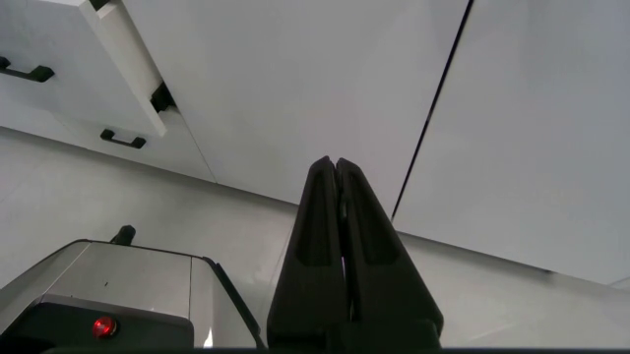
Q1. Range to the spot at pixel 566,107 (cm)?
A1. 29.4 cm.

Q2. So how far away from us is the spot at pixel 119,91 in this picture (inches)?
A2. 17.5 in.

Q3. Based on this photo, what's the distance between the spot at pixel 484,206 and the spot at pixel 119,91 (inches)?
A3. 20.9 in.

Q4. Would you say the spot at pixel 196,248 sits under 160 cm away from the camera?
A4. Yes.

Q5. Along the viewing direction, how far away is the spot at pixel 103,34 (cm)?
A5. 37.9 cm.

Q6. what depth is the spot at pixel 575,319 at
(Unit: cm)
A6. 58.0 cm.

